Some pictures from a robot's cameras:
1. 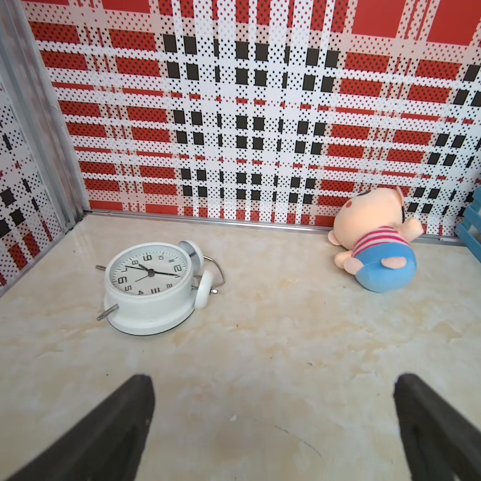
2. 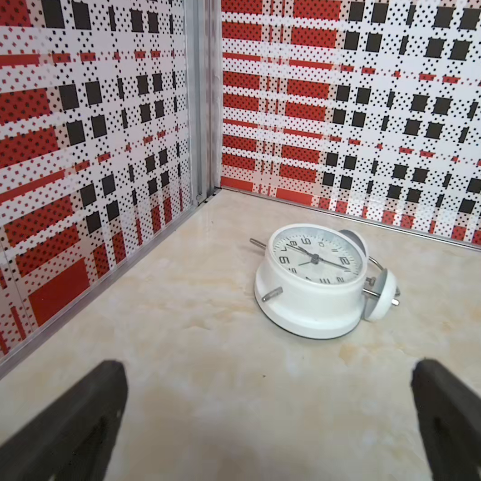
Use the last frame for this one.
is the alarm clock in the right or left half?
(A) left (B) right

B

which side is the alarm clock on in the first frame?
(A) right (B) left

B

